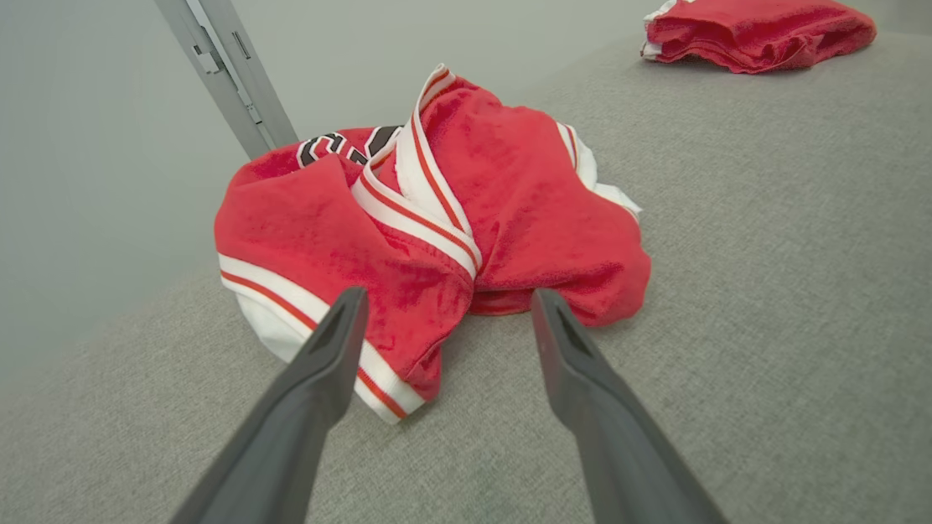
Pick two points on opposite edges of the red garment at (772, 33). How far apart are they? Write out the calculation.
Physical size ~ 18.9 cm
Opposite edges: (646, 27), (873, 38)
Size in pixels = sqrt((873 - 646)**2 + (38 - 27)**2) = 227 px
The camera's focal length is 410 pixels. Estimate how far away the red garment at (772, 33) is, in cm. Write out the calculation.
Depth = focal length * physical size / size in pixels = 410 * 18.9 / 227 = 34.1 cm
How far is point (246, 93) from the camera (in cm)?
57.9
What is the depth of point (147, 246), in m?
0.59
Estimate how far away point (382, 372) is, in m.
0.16
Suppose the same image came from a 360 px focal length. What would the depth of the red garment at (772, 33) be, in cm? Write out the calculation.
Depth = focal length * physical size / size in pixels = 360 * 18.9 / 227 = 30.0 cm
